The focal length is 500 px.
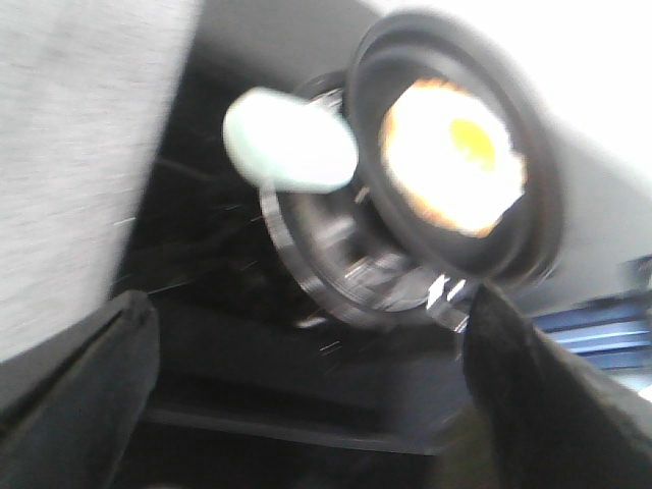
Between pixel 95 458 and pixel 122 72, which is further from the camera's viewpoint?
pixel 122 72

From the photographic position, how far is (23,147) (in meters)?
0.23

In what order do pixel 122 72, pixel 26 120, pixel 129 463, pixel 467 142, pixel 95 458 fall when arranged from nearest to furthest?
pixel 95 458 < pixel 129 463 < pixel 26 120 < pixel 122 72 < pixel 467 142

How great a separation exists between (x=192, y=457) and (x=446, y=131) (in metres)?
0.22

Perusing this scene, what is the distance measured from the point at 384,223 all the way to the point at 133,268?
0.397 feet

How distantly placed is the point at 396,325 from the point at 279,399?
9.2 cm

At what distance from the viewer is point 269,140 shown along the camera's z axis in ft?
0.53

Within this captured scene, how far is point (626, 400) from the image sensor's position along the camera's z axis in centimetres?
7.3

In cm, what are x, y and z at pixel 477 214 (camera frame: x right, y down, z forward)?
(8.7, -0.6, 29.0)

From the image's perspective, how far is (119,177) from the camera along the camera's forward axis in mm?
253

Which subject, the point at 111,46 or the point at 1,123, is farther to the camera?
the point at 111,46

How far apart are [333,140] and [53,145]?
0.459 ft

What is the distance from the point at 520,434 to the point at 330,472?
0.672 feet

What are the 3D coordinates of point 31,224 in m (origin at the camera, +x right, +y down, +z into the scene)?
(-0.131, 0.000, 0.224)

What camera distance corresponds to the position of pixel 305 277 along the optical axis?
287 millimetres

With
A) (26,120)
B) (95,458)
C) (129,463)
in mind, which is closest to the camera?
(95,458)

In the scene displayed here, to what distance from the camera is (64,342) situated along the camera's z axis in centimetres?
8.0

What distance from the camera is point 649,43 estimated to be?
1.714ft

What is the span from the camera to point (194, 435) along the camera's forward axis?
0.23 metres

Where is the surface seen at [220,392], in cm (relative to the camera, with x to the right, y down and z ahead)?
(-5.1, 8.2, 24.5)

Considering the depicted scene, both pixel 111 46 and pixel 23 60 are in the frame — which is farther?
pixel 111 46

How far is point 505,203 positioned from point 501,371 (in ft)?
0.76

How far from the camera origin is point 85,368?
0.08 meters
